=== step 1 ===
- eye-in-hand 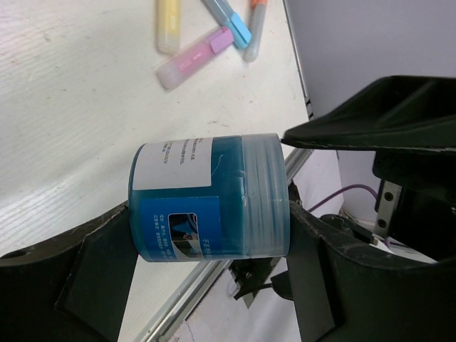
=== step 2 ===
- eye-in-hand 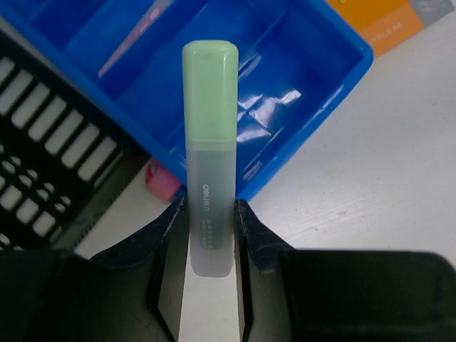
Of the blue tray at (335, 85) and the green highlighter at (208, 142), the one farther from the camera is the blue tray.
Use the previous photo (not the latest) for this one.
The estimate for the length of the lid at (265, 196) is 57 mm.
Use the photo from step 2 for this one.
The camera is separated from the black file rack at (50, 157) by 320 mm.
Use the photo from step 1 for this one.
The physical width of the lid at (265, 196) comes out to 19 mm.
